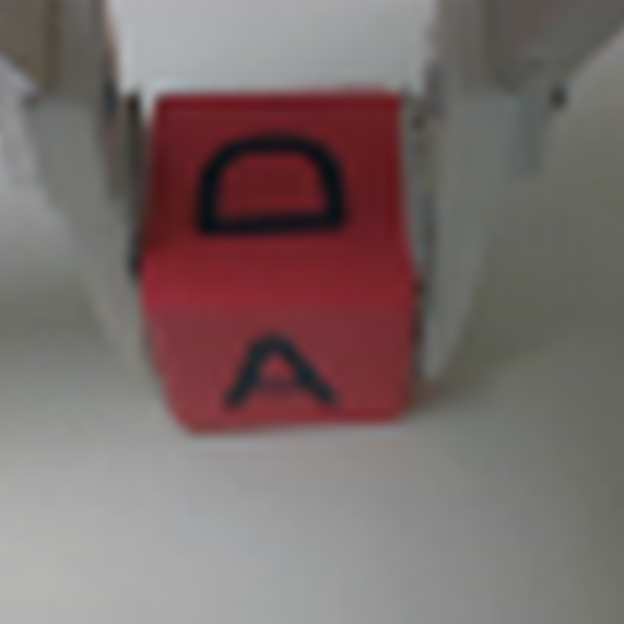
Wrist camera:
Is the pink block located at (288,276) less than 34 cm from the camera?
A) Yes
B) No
A

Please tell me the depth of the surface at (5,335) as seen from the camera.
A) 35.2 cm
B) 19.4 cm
B

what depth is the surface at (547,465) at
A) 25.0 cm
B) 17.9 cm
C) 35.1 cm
B

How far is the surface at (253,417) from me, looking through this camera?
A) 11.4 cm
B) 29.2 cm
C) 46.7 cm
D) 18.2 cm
D

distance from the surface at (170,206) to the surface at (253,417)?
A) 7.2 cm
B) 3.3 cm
B

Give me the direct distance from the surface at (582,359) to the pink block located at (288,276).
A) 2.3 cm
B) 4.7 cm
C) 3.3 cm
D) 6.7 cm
B

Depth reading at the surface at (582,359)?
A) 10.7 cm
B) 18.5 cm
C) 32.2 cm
B

